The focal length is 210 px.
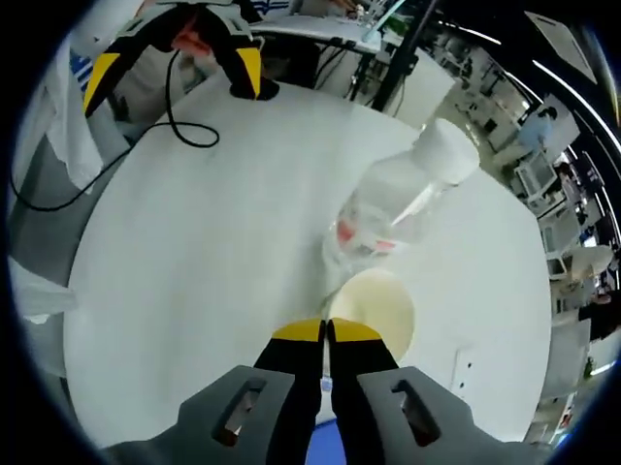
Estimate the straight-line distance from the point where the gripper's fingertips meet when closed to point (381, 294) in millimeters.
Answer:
31

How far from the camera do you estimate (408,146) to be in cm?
35.8

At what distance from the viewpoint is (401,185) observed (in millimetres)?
102

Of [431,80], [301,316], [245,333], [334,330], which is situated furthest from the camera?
[431,80]

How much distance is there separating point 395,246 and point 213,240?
17.9 cm

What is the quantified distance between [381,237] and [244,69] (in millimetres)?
156

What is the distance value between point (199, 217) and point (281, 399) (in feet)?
0.704

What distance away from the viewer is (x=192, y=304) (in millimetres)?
165

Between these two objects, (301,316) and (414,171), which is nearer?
(414,171)

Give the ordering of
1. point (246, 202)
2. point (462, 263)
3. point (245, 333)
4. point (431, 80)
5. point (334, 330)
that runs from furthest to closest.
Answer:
1. point (431, 80)
2. point (462, 263)
3. point (246, 202)
4. point (245, 333)
5. point (334, 330)

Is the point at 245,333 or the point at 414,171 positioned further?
the point at 245,333

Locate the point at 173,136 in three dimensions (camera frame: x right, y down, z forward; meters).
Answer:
(-0.240, -0.146, 0.244)

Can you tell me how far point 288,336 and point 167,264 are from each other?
174 millimetres

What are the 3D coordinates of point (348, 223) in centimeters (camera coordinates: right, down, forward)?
(1.9, -0.2, 14.5)

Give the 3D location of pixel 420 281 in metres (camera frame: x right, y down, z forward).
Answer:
(0.128, 0.072, 0.236)

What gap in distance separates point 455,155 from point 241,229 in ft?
0.676

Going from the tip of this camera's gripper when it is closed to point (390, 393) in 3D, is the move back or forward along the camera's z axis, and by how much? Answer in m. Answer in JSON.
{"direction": "back", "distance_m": 0.082}

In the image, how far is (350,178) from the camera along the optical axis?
281 mm

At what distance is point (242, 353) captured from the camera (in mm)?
158

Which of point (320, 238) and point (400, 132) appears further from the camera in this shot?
point (400, 132)

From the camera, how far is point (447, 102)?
2.885 meters

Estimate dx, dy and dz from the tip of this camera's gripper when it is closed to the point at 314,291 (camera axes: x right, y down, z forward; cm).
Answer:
(-1.8, 1.2, 7.5)

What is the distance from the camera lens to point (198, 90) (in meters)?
0.307

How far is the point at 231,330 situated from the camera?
0.540 feet

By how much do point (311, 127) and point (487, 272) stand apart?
0.405m

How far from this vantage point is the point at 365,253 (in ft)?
0.473

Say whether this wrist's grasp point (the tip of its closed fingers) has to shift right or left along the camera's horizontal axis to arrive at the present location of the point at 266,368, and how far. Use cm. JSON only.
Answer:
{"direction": "left", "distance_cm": 3.2}
